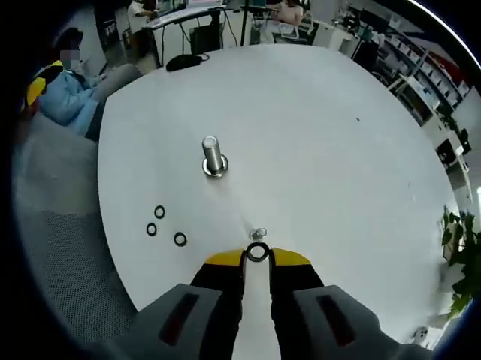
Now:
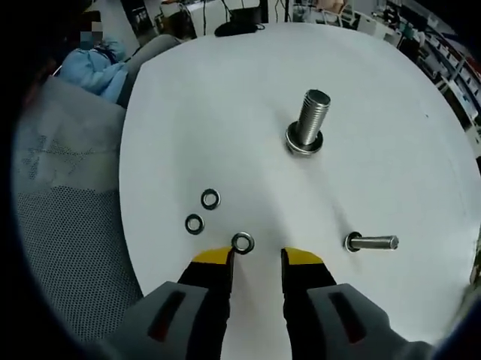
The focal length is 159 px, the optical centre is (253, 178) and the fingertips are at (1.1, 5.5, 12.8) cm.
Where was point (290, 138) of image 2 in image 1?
[206, 167]
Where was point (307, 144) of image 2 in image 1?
[216, 170]
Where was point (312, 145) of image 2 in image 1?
[220, 170]
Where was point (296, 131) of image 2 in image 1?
[207, 162]
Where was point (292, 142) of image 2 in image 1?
[206, 170]
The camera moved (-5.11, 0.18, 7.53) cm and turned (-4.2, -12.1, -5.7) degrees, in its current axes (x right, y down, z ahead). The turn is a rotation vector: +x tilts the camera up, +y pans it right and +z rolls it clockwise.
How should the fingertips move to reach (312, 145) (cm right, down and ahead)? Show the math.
Same point in image 1: (220, 170)
Lens distortion: small
Without the rotation = (220, 170) rotated by (4.2, 12.1, 5.7) degrees = (255, 157)
Parallax in x = 255 − 312 = -57 px
Pixels from centre = 255 − 253 = 2 px
Depth = (focal length × move right − pixels from centre × move ahead) / parallax = (159 × (-5.11) − 2 × 7.53) / (-57) = (-812.49 − 15.06) / (-57) = -827.55 / (-57) = 14.5 cm
Right of the camera ≈ 5.7 cm
Down from the camera ≈ -3.2 cm
From the fingertips = (right, down, depth) − fingertips = (5.7, -3.2, 14.5) − (1.1, 5.5, 12.8) = (4.6, -8.7, 1.7) cm
Between the fingers? no
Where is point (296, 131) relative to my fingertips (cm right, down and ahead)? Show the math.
Same point in image 1: (207, 162)
Lens distortion: too large to triangulate
Depth by eye ≈ 13.3 cm
Right of the camera ≈ 3.8 cm
Down from the camera ≈ -4.2 cm
From the fingertips = (right, down, depth) − fingertips = (3.8, -4.2, 13.3) − (1.1, 5.5, 12.8) = (2.7, -9.7, 0.5) cm
Between the fingers? no
